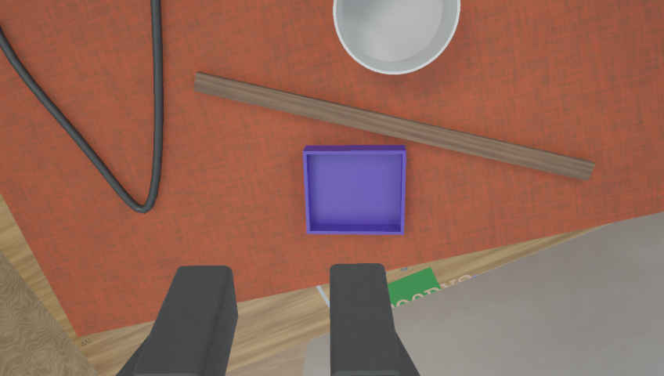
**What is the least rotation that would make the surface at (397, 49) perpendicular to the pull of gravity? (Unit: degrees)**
0

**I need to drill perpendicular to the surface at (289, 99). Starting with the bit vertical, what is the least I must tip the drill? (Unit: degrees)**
0

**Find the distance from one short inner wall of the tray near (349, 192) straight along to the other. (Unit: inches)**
3

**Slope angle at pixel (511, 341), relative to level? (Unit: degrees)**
90

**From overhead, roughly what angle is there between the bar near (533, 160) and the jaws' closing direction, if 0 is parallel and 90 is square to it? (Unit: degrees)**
13

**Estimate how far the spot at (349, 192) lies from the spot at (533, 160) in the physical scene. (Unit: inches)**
5

